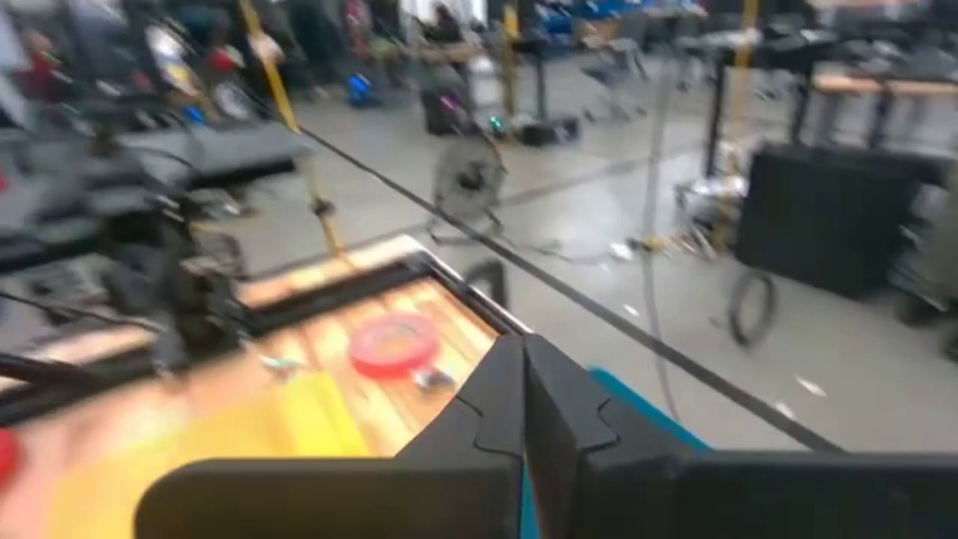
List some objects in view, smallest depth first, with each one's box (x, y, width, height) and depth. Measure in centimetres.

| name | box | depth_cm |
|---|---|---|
| yellow sheet | [48, 373, 320, 166] | 55.9 |
| small silver metal part | [413, 367, 42, 25] | 58.7 |
| small silver metal part | [259, 355, 45, 25] | 64.4 |
| red round object | [349, 313, 91, 66] | 66.0 |
| black ring | [727, 270, 51, 77] | 192.4 |
| large black box | [735, 144, 211, 154] | 207.9 |
| large black box | [518, 115, 63, 32] | 465.0 |

